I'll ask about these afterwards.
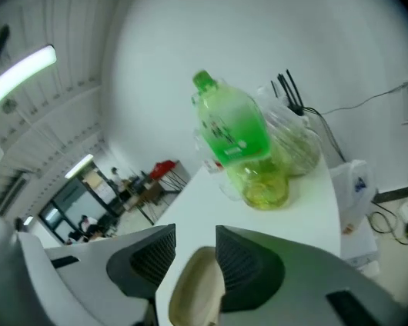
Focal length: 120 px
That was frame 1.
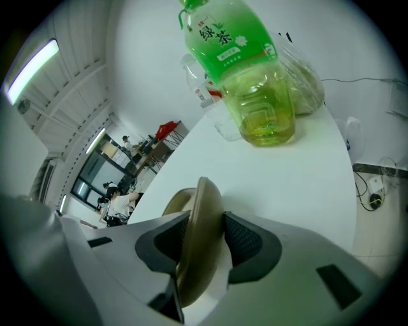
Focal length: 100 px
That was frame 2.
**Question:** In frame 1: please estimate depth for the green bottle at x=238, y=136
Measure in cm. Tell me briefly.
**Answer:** 16.9 cm or so.

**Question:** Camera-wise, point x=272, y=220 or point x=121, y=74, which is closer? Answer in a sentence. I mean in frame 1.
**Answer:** Point x=272, y=220 is in front.

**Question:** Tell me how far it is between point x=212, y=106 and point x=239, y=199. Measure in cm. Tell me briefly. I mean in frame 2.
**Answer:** Around 19.6 cm.

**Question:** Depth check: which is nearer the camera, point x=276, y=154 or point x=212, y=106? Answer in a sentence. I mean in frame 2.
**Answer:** It looks like point x=276, y=154 is nearer.

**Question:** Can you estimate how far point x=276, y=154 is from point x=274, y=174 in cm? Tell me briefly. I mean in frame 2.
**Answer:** About 4.2 cm, straight-line.

